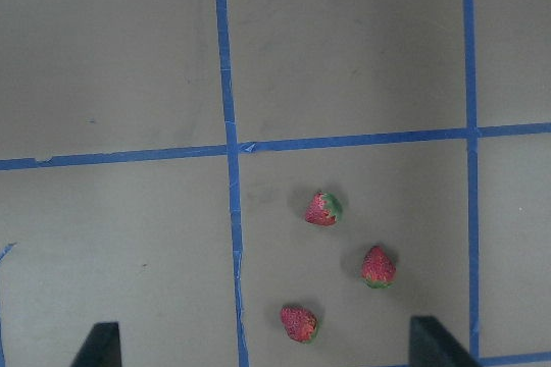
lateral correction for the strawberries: right
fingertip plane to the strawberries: 27.9 cm
